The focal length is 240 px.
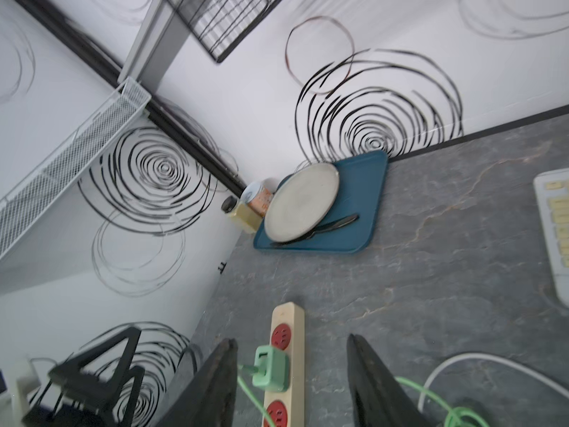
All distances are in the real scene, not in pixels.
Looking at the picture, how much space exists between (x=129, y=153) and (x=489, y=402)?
0.726 metres

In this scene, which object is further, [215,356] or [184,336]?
[184,336]

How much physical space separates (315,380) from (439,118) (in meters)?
0.429

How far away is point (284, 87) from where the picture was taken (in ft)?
1.552

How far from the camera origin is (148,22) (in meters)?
0.404

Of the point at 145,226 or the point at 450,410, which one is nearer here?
the point at 450,410

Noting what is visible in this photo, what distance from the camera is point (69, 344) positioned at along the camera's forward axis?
47.1 cm

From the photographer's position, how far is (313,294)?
39.5 cm

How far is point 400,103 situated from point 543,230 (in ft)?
0.875

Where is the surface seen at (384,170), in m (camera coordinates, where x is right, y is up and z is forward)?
(0.182, 0.072, 0.429)

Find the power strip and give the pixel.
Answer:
(287, 321)

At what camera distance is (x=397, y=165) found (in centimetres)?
43.3

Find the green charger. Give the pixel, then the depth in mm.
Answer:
(270, 368), 279 mm

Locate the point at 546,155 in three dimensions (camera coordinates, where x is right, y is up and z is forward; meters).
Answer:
(0.319, 0.066, 0.279)

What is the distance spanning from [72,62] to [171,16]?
29.1 centimetres

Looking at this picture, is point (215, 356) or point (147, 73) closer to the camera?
point (215, 356)

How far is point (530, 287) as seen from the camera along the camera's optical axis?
0.226 meters

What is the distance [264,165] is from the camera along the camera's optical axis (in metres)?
0.681

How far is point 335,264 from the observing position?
0.398 m
